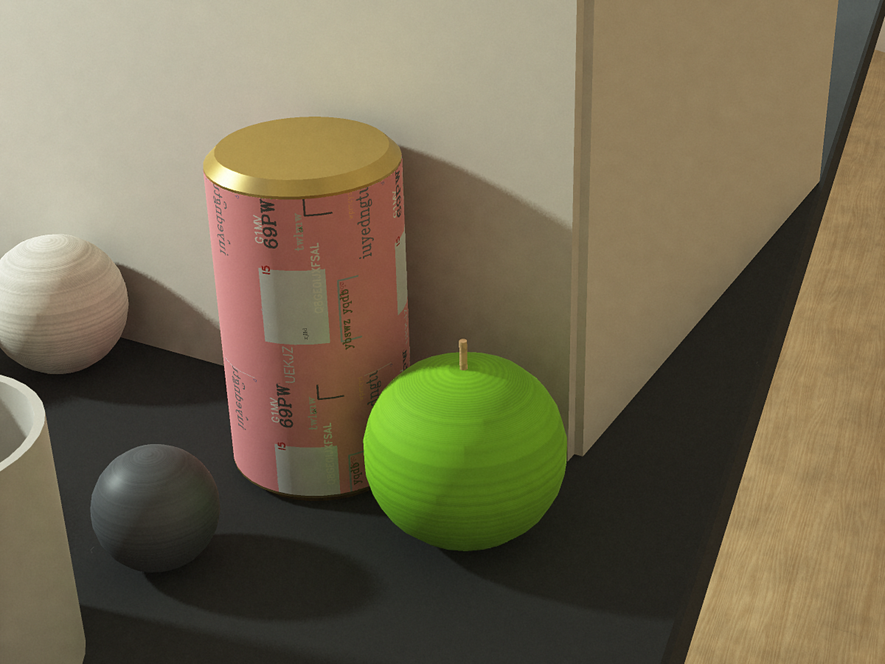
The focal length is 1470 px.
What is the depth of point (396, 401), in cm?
47.2
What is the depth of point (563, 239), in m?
0.497
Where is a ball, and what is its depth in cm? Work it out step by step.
Location: (60, 304)
Edge pixels: (64, 234), (64, 373)
Apparent span = 373 − 234 = 139 px
Physical span ≈ 5.5 cm
Depth = focal length × physical span / apparent span = 1470 × 5.5 / 139 = 58.2 cm
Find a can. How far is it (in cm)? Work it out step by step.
Location: (307, 295)
Edge pixels: (299, 117), (328, 499)
Apparent span = √((328 − 299)² + (499 − 117)²) = 383 px
Physical span ≈ 13.3 cm
Depth = focal length × physical span / apparent span = 1470 × 13.3 / 383 = 51.0 cm
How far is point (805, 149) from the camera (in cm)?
72.6
